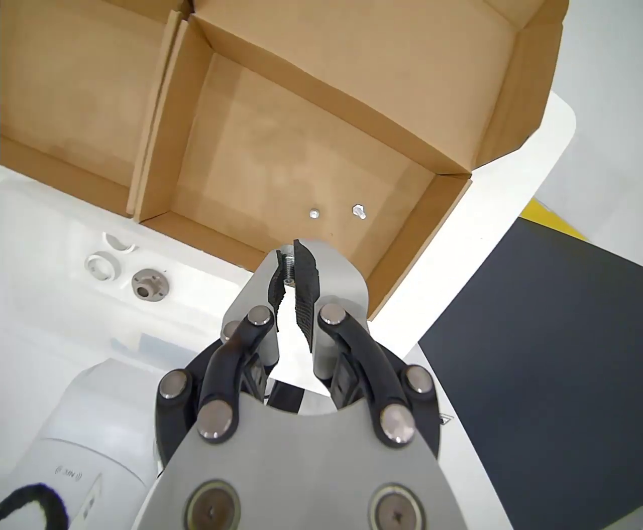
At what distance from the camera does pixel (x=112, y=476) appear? Roughly 34.8 centimeters from the viewpoint.
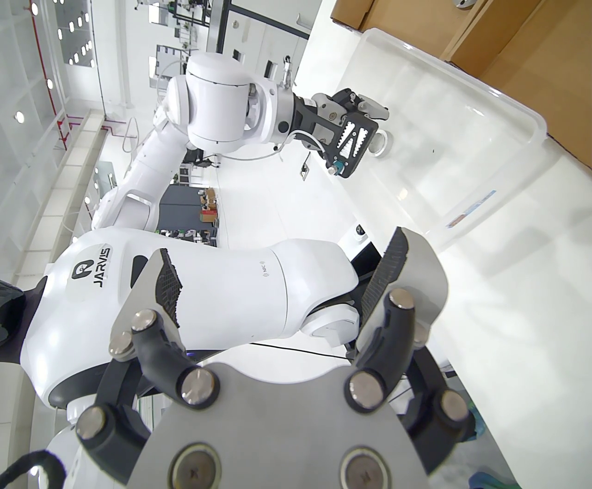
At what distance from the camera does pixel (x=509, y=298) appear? Roughly 24.4 centimeters from the viewpoint.
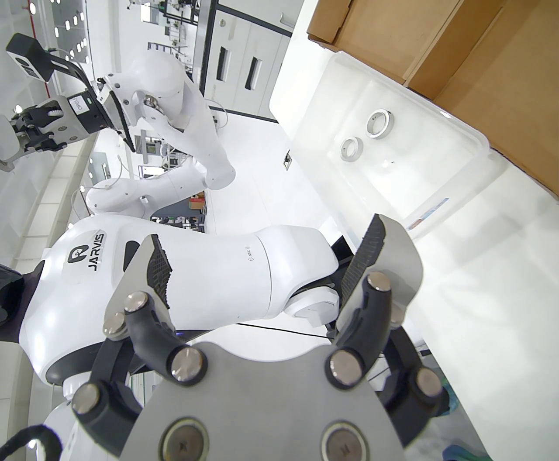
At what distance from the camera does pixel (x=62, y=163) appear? Roughly 425.8 centimeters from the viewpoint.
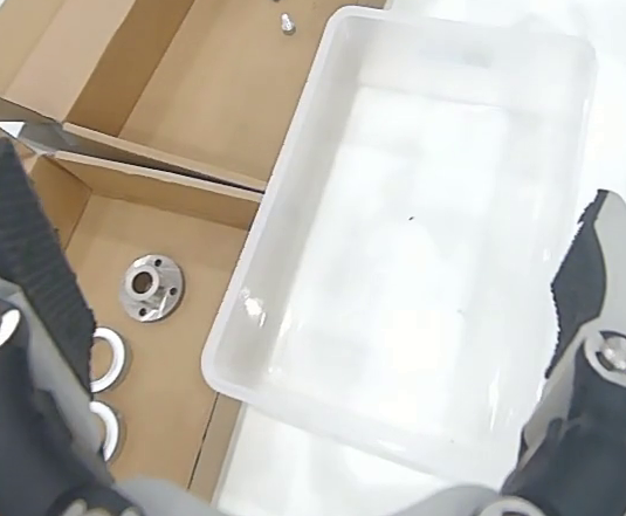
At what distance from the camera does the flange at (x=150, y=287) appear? Roughly 47.5 centimeters from the viewpoint.
